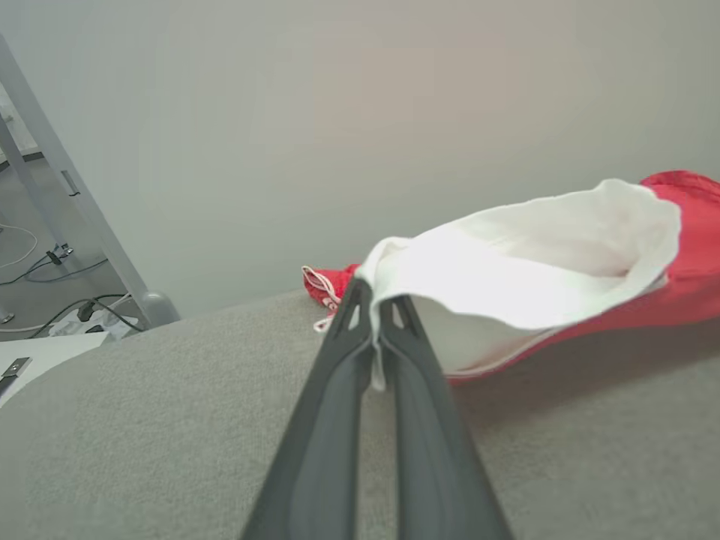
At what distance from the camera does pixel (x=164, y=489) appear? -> 8.4 in
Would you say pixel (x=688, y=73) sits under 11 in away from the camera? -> no
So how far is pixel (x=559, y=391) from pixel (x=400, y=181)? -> 14.5 in
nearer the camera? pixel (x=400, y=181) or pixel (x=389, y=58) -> pixel (x=389, y=58)
